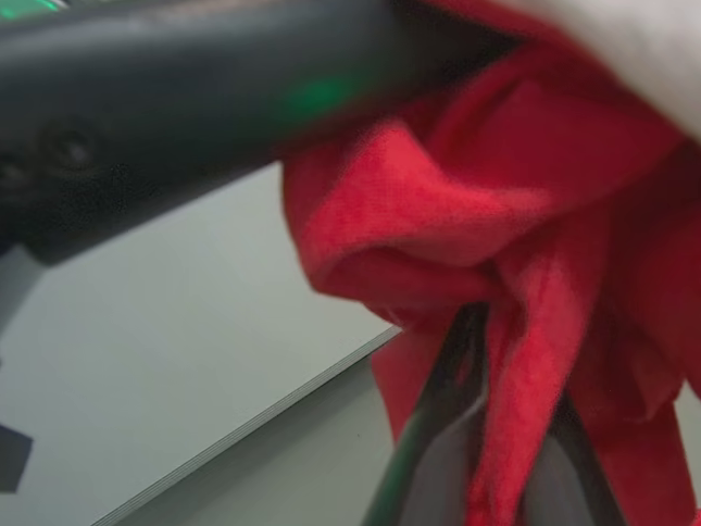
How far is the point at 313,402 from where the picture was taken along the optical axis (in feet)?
2.368

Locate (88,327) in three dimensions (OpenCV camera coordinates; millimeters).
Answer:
(-210, 54, 492)

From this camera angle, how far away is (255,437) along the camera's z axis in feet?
2.301

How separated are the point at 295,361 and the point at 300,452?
123 mm

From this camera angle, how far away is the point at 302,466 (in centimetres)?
65.0

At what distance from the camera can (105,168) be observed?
68 millimetres

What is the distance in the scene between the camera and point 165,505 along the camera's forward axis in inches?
25.49

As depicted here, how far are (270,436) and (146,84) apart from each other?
678mm

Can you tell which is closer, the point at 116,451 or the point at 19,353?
the point at 19,353

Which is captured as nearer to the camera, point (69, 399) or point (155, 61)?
point (155, 61)

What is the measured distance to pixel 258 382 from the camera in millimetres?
613

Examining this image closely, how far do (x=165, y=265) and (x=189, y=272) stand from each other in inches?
0.85

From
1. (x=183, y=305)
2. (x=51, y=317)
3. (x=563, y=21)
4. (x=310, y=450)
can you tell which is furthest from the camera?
(x=310, y=450)

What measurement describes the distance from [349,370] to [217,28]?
0.708 m

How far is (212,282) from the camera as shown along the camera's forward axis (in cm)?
53.4

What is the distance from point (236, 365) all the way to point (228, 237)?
0.477 feet

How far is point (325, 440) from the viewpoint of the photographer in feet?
2.204

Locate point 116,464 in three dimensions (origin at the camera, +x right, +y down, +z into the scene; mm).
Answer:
(-221, 196, 569)

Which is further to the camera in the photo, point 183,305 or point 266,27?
point 183,305

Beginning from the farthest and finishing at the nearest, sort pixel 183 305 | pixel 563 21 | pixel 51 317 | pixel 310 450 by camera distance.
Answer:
1. pixel 310 450
2. pixel 183 305
3. pixel 51 317
4. pixel 563 21

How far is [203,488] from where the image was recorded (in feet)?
2.169

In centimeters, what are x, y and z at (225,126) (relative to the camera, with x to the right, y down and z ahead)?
(-1.4, -1.6, 6.9)
